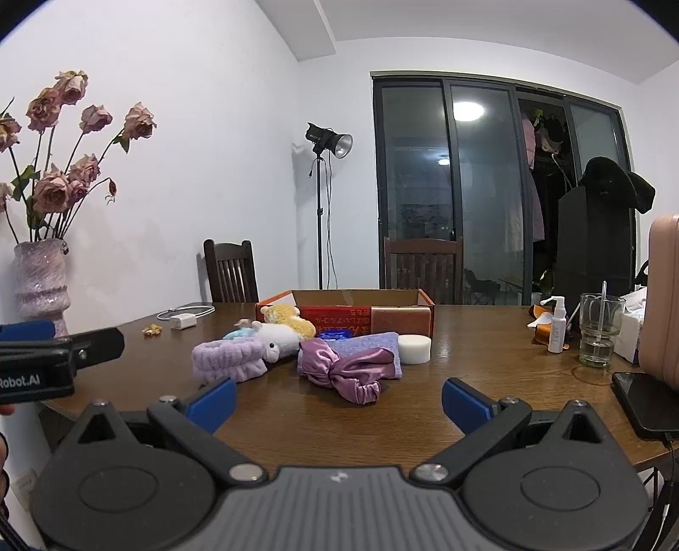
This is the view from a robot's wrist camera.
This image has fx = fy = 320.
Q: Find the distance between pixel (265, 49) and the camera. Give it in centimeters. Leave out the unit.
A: 146.7
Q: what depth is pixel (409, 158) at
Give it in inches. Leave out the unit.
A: 85.5
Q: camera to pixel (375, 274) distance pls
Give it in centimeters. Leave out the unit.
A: 224.4
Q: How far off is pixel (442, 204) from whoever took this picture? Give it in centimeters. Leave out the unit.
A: 219.6
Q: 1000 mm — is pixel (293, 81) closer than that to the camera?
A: no
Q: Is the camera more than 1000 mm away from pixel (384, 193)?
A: yes
